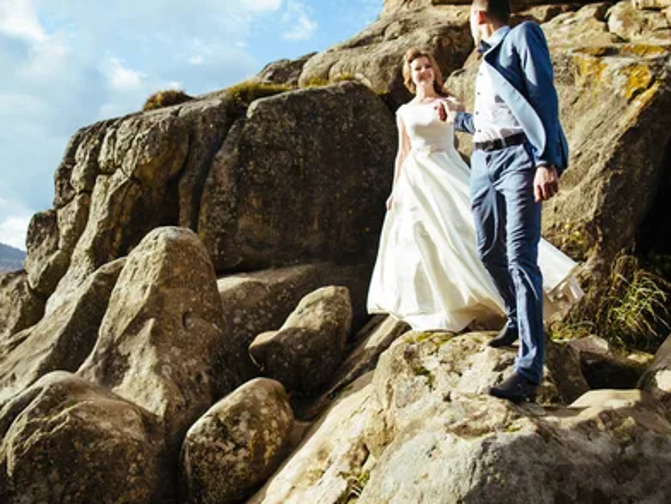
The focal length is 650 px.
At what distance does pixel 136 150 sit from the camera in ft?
51.2

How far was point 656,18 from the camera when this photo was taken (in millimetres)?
15724

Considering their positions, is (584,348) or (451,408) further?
(584,348)

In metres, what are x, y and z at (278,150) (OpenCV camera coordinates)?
(-1.36, -2.41, 15.15)

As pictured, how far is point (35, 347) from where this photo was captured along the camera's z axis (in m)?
13.3

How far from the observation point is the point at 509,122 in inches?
260

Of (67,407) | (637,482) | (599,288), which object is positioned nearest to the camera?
(637,482)

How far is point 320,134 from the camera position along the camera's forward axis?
1537cm

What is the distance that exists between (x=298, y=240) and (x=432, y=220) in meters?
6.66

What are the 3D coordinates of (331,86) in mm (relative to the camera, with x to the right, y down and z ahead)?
(-113, -4157, 16066)

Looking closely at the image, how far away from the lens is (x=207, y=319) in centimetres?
1174

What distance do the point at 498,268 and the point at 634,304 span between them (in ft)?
15.6

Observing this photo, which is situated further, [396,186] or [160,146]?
[160,146]

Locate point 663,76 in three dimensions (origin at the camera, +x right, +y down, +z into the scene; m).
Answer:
(6.03, -3.24, 11.83)

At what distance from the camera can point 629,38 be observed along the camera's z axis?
50.8 feet

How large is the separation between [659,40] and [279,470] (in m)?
11.7

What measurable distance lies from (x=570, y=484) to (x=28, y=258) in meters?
17.1

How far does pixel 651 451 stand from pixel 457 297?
308cm

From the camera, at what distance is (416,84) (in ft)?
29.5

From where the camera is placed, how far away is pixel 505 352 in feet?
23.5

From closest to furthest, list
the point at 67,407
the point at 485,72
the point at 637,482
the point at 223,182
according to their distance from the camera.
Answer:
the point at 637,482 → the point at 485,72 → the point at 67,407 → the point at 223,182

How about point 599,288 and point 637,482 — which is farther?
point 599,288

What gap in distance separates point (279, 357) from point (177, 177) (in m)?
5.92
